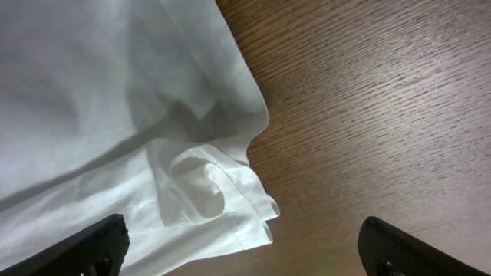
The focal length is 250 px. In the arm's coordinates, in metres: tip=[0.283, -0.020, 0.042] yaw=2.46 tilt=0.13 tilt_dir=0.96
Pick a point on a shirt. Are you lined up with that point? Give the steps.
Shirt: pixel (207, 111)
Spot straight below the gripper: (242, 154)
Gap right in the image ≈ -0.017 m
Gap up in the image ≈ 0.023 m
Image right, in the arm's axes = (cos(yaw), sin(yaw)) = (cos(2.46), sin(2.46)) = (-0.777, 0.630)
Image up, in the arm's axes = (-sin(yaw), cos(yaw)) = (-0.630, -0.777)
Move = gap right × image right + gap up × image up = -0.017 × (-0.777, 0.630) + 0.023 × (-0.630, -0.777) = (-0.001, -0.029) m
New position = tip + move = (0.283, -0.020) + (-0.001, -0.029) = (0.282, -0.049) m
Length of the move = √((-0.001)² + (-0.029)²) = 0.029 m
Lined up (within 0.02 m)? 0.029 ≥ 0.02, so no
